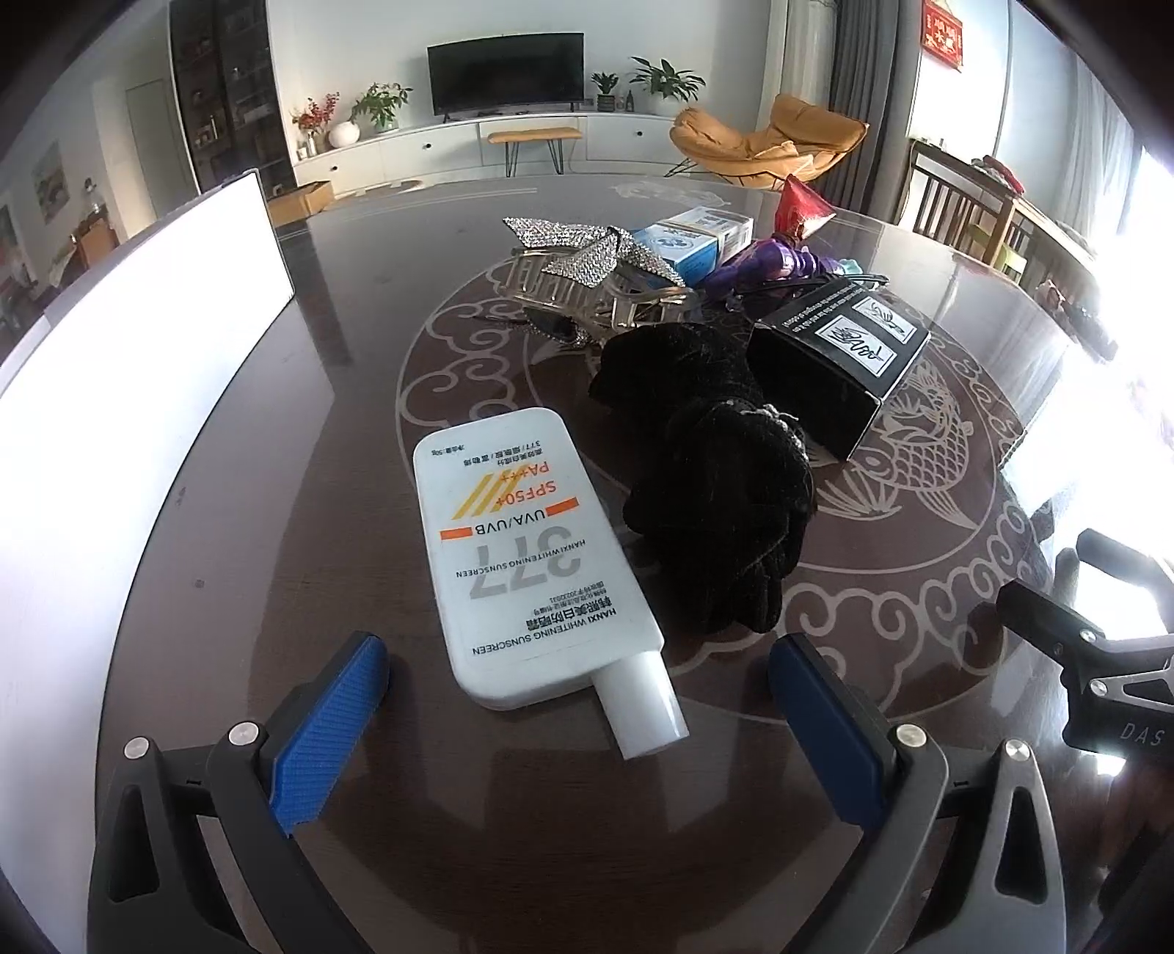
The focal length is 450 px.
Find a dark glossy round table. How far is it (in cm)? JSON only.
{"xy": [294, 470], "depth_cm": 15.4}
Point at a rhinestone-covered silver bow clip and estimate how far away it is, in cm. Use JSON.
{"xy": [588, 250], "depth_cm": 13.3}
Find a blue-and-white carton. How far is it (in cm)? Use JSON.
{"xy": [694, 239], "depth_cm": 21.0}
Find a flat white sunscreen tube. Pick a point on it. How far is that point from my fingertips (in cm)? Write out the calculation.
Where the fingertips would meet: pixel (574, 625), depth ≈ 13.1 cm
Flat white sunscreen tube: pixel (525, 562), depth ≈ 9.8 cm
Ahead = object depth − fingertip depth = 9.8 − 13.1 = -3.3 cm
Right of the fingertips ≈ -1.1 cm
Down from the fingertips ≈ -2.3 cm
Distance = √(ahead² + right² + down²) = √((-3.3)² + (-1.1)² + (-2.3)²) = 4.2 cm
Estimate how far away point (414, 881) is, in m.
0.078
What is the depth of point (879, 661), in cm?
10.9
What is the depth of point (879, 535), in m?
0.136
